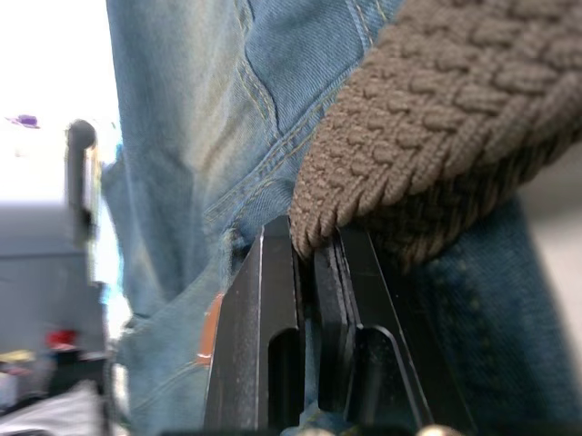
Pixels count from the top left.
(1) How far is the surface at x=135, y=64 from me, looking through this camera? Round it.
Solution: 25 centimeters
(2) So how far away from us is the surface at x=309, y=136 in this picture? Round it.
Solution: 11 centimeters
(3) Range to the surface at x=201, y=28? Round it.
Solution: 19 centimeters
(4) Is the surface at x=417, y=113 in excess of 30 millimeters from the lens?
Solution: yes
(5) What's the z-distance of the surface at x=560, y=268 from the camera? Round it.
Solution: 7 centimeters
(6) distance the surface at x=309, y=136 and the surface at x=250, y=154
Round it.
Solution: 4 centimeters
